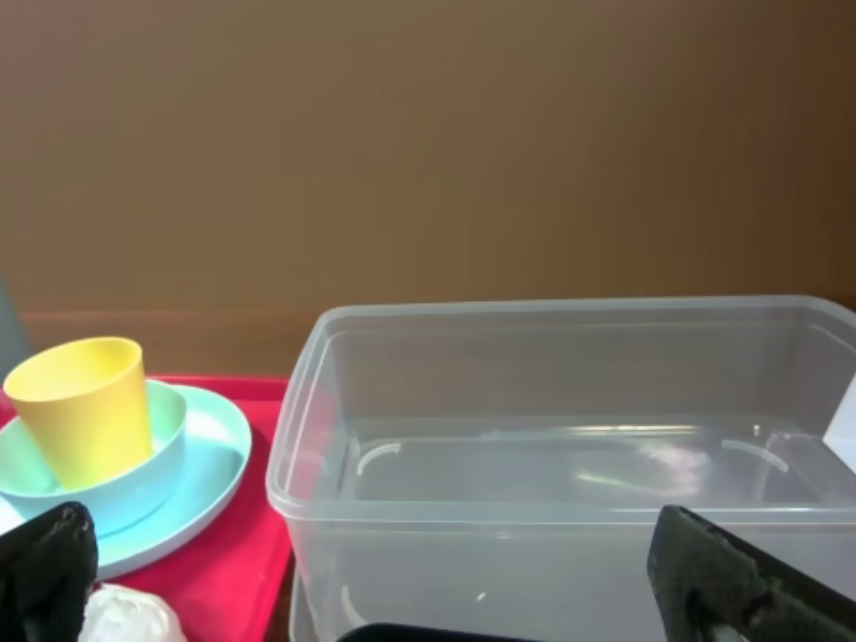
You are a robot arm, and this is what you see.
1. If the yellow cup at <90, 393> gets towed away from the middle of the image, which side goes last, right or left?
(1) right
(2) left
1
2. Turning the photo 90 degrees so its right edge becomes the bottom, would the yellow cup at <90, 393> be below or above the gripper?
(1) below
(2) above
2
